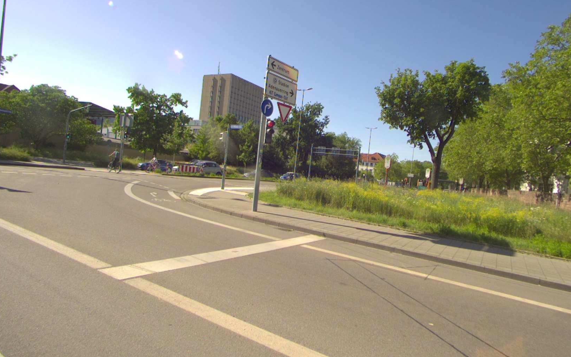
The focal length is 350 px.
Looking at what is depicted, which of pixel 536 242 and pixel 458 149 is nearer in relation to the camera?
pixel 536 242

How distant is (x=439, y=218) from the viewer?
12422mm

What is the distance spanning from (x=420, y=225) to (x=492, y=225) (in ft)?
7.69

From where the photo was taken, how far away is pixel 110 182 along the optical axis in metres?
16.9

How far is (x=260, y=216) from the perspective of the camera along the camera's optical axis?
11445 millimetres

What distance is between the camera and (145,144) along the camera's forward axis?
51619mm

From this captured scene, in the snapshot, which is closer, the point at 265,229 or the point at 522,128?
the point at 265,229

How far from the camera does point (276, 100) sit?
14.1m

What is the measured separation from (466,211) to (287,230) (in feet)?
21.6

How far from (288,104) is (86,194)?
777 cm

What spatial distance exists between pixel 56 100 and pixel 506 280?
149ft

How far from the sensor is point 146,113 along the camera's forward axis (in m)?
50.3

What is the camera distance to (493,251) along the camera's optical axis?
365 inches

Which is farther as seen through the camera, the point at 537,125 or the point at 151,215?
the point at 537,125

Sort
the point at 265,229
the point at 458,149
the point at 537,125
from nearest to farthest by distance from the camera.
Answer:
the point at 265,229, the point at 537,125, the point at 458,149

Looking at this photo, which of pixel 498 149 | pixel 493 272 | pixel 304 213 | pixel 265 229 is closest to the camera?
pixel 493 272

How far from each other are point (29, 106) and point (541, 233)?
4519 cm

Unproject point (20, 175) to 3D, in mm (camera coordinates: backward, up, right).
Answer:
(-15278, 138, -11504)

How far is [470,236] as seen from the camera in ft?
34.3

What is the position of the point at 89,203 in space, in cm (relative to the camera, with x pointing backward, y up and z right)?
(-1050, -71, -587)

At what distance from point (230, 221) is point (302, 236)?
2.30 meters

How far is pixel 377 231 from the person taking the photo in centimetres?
1066

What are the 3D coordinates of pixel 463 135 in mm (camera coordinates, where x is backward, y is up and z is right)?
(-47599, 5779, 24786)
